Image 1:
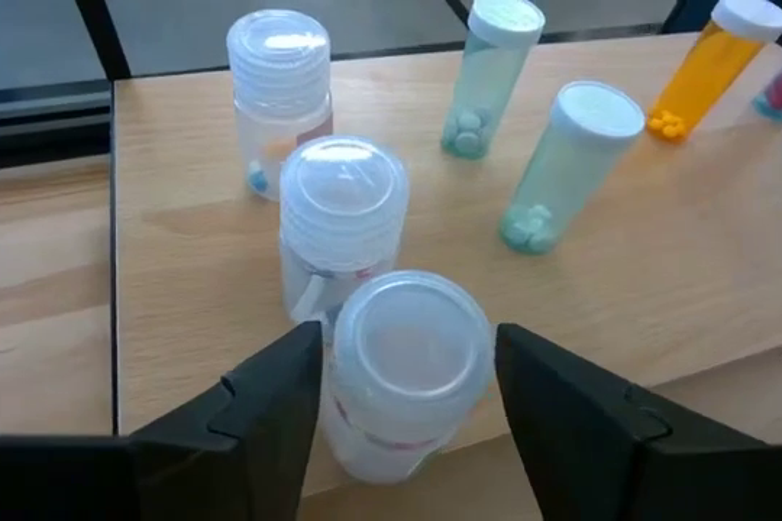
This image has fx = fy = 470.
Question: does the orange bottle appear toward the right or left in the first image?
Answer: right

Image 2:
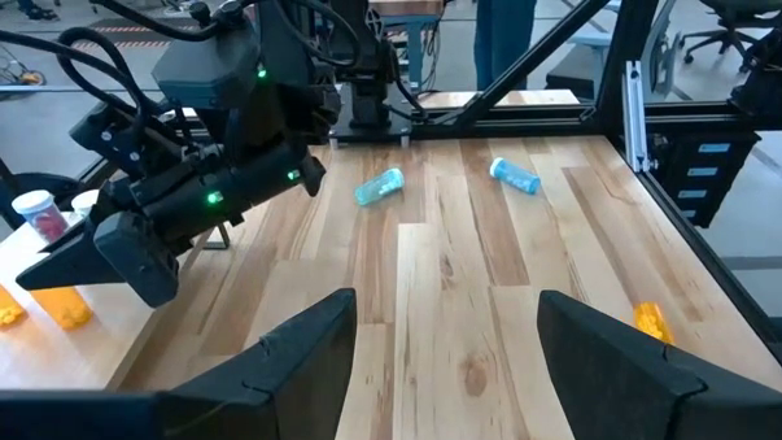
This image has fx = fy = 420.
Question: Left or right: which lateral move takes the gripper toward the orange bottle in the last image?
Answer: left

